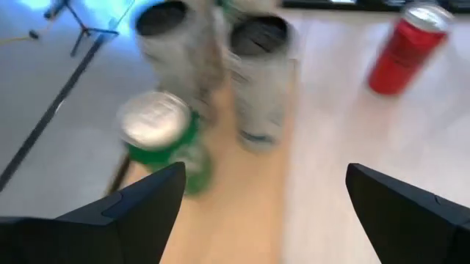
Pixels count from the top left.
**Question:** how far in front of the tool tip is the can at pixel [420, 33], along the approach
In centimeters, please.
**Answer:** about 22.2 cm

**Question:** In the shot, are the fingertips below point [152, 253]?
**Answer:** no

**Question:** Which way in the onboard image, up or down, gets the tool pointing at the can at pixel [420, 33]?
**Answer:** up

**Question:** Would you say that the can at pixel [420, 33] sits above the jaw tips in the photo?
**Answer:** yes

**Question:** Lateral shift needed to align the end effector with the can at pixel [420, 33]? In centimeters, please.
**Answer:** right 21.7 cm

